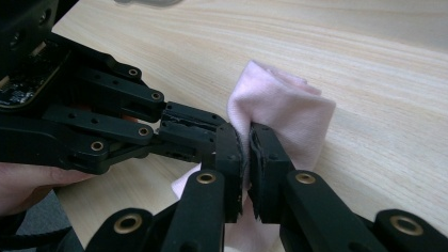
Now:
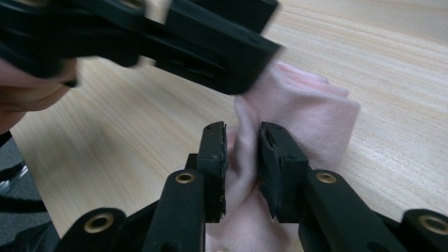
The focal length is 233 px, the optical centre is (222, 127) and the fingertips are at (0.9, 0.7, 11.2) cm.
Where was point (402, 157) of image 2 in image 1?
[372, 144]
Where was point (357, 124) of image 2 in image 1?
[334, 119]
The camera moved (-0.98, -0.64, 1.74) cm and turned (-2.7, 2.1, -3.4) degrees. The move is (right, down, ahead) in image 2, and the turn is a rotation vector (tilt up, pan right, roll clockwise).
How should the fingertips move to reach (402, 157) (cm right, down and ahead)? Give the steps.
Same point in image 1: (372, 144)
Lens distortion: small
Without the rotation = (372, 144) rotated by (2.7, -2.1, 3.4) degrees = (359, 141)
Disparity in x = 359 - 402 = -43 px
Pixels from centre = 359 - 222 = 137 px
Depth = (focal length · move right - pixels from centre · move ahead) / disparity = (233 · (-0.98) - 137 · 1.74) / (-43) = (-228.34 - 238.38) / (-43) = -466.72 / (-43) = 10.9 cm
Right of the camera ≈ 8.6 cm
Down from the camera ≈ 1.4 cm
Offset = (right, down, depth) - fingertips = (8.6, 1.4, 10.9) - (0.9, 0.7, 11.2) = (7.7, 0.7, -0.3) cm
Would the fingertips close on that exact spot? no
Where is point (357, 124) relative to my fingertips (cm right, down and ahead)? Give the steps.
Same point in image 1: (334, 119)
Lens distortion: small
Without the rotation = (334, 119) rotated by (2.7, -2.1, 3.4) degrees = (324, 115)
Disparity in x = 324 - 357 = -33 px
Pixels from centre = 324 - 222 = 102 px
Depth = (focal length · move right - pixels from centre · move ahead) / disparity = (233 · (-0.98) - 102 · 1.74) / (-33) = (-228.34 - 177.48) / (-33) = -405.82 / (-33) = 12.3 cm
Right of the camera = (x - centre x) · depth / focal length = (357 - 222) · 12.3 / 233 = 7.1 cm
Down from the camera = (y - centre y) · depth / focal length = (124 - 127) · 12.3 / 233 = -0.2 cm
Offset = (right, down, depth) - fingertips = (7.1, -0.2, 12.3) - (0.9, 0.7, 11.2) = (6.2, -0.9, 1.1) cm
Would the fingertips close on that exact spot? no
